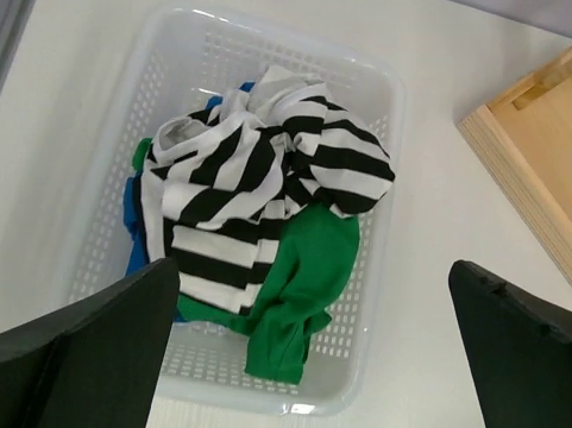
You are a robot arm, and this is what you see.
**Question:** Hey, which is nearer the camera, the white basket located at column 98, row 199 or the surface at column 119, row 14?
**Answer:** white basket located at column 98, row 199

**Question:** How far is the white basket located at column 98, row 199 away from the surface at column 375, row 146 in cm?
**Answer:** 24.4

**Question:** What depth would a depth sensor at the camera report for the surface at column 168, row 70 in cm?
**Answer:** 48.2

**Question:** Estimate the real-world distance between the surface at column 119, row 14 and the surface at column 168, row 70. In cm, please.
**Answer:** 12.6

**Question:** Depth estimate for the surface at column 375, row 146, please. In cm, please.
**Answer:** 41.9

**Question:** Need to know the nearer one: the surface at column 99, row 354 or the surface at column 268, row 118.
**Answer:** surface at column 99, row 354

**Question:** The surface at column 186, row 377 and the surface at column 459, row 156: which of them is farther from the lens?
**Answer:** surface at column 459, row 156

**Question:** Please compute the straight-line distance between the surface at column 99, row 354 and the surface at column 186, row 377. In cm, please.
**Answer:** 30.1

